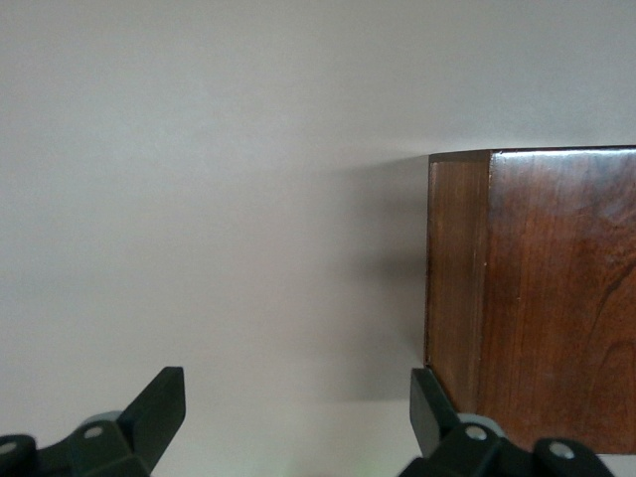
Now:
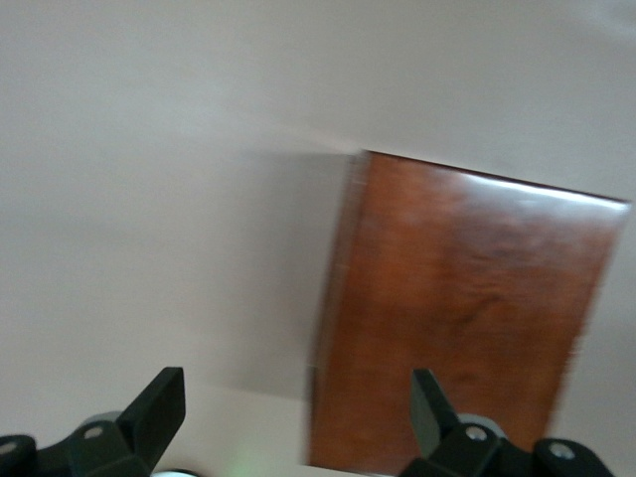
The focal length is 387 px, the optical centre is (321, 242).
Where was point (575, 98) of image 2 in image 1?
out of view
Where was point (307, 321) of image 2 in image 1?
[413, 321]
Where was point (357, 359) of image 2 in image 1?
[509, 348]
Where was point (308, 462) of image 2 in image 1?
hidden
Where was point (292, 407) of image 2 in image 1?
hidden
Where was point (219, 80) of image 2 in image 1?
[289, 109]
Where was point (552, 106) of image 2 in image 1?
[620, 62]
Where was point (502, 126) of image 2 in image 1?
[572, 93]
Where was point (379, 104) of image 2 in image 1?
[448, 98]
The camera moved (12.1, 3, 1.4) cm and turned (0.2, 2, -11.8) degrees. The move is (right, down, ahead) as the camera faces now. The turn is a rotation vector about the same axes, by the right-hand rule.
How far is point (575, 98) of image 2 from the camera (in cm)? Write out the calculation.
In image 1: out of view, so can't triangulate
Depth by eye ≈ 54.8 cm
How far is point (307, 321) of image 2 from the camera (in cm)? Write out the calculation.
In image 1: (413, 321)
Lens distortion: small
Without the rotation = (413, 321) rotated by (-0.2, -2, 11.8) degrees = (381, 338)
Shift in x = 381 - 307 = 74 px
Pixels from centre = 381 - 321 = 60 px
Depth = (focal length × move right - pixels from centre × move ahead) / shift = (387 × 12.1 - 60 × 1.4) / 74 = (4682.7 - 84) / 74 = 4598.7 / 74 = 62.1 cm
